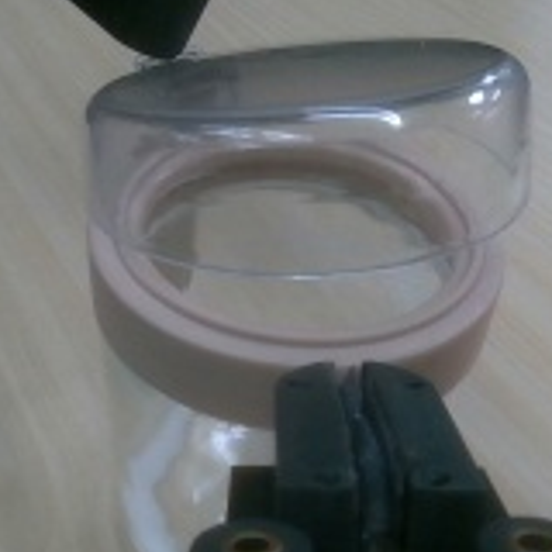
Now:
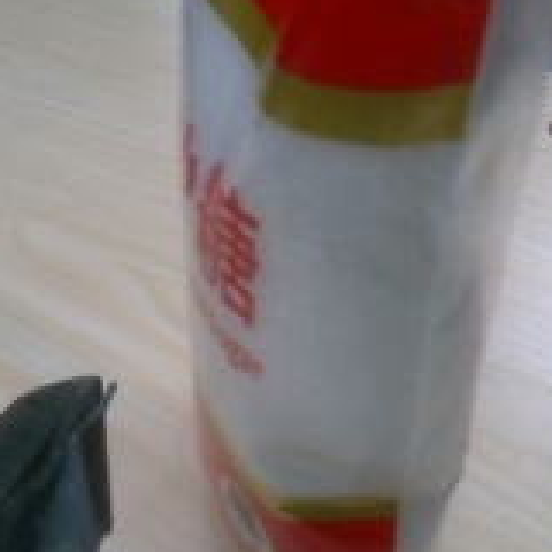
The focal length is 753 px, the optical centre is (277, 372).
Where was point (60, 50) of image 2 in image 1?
[509, 37]
